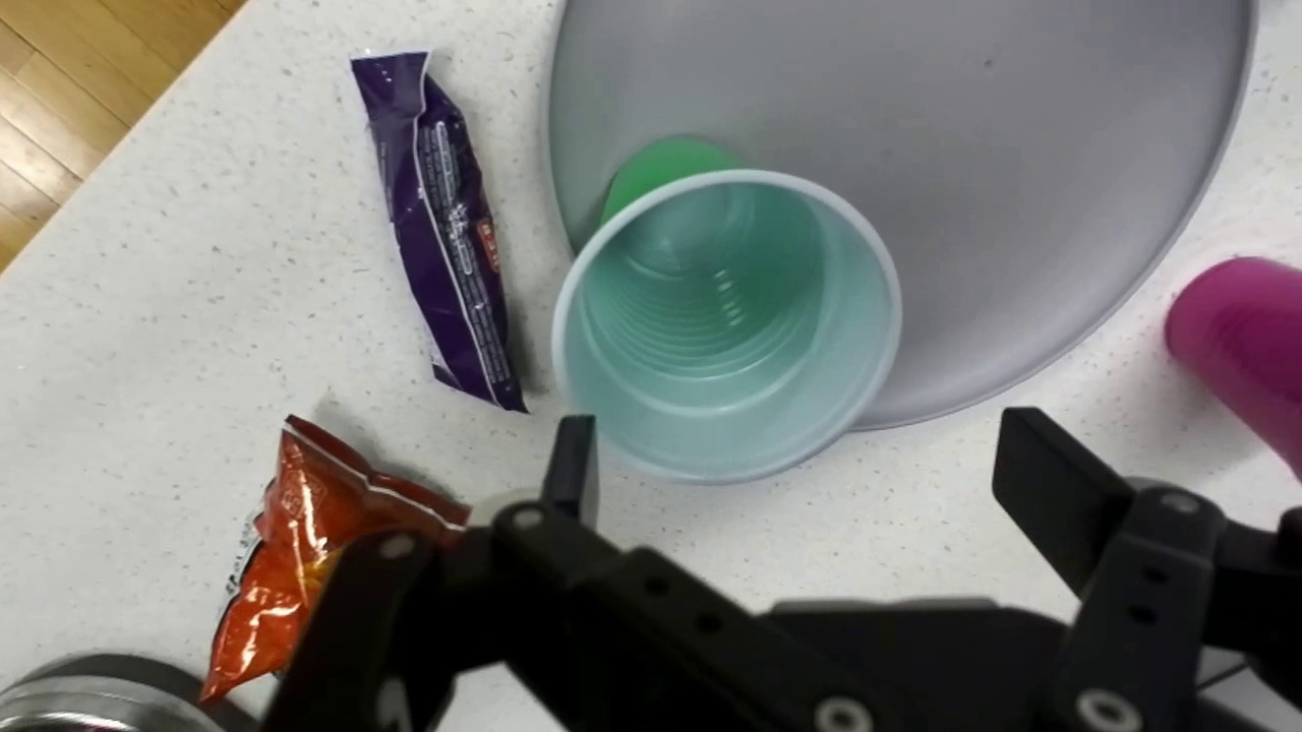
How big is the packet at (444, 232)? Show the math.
Physical span ≈ 13.4 cm
Edges: (399, 54), (488, 401)
Apparent span = √((488 − 399)² + (401 − 54)²) = 358 px
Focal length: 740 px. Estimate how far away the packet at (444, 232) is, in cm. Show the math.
Distance from the camera = focal length × physical span / apparent span = 740 × 13.4 / 358 = 27.7 cm
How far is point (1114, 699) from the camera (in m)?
0.069
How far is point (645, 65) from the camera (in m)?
0.273
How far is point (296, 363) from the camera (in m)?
0.323
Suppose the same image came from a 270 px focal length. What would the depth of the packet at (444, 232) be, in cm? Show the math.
Distance from the camera = focal length × physical span / apparent span = 270 × 13.4 / 358 = 10.1 cm
